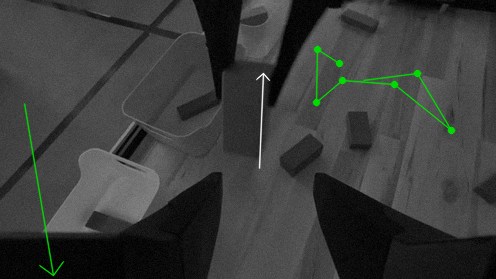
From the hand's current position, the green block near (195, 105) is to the left.
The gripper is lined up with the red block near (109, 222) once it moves 21.7 centimetres left and 18.0 centimetres down.
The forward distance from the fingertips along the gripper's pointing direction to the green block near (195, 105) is 34.8 centimetres.
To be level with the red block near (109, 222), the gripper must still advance 20.7 centimetres.
